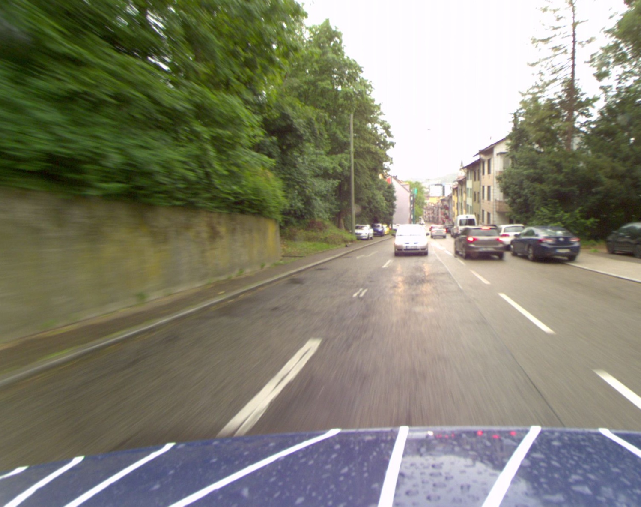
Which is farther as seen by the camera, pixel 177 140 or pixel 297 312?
pixel 177 140

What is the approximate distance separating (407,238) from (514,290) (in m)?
9.88

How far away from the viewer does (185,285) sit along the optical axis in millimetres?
10041

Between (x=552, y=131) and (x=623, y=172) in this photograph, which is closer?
(x=623, y=172)

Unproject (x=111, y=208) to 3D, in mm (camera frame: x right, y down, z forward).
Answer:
(-3595, -844, 8001)

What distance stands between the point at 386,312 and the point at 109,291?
4.94 metres

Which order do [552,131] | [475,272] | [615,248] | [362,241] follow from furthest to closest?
[362,241], [552,131], [615,248], [475,272]

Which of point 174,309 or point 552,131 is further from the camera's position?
point 552,131

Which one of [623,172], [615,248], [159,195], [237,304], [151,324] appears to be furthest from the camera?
[623,172]

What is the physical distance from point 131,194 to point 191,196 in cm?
142

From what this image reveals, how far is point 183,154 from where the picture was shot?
935 centimetres

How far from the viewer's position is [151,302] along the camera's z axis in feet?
29.5

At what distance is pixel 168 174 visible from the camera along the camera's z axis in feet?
27.3

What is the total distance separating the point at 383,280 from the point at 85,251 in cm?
697

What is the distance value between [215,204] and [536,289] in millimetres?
8538

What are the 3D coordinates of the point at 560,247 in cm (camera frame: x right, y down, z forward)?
(924, -19, 1338)

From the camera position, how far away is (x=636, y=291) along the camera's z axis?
8.13 meters

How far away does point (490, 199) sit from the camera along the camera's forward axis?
3679 centimetres

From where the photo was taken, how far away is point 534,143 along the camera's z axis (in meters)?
25.9

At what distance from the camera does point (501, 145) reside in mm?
33235

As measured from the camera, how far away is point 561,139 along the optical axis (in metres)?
27.1

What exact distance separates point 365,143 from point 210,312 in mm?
28508

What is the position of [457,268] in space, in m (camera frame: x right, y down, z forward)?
(4.94, 0.57, 13.25)
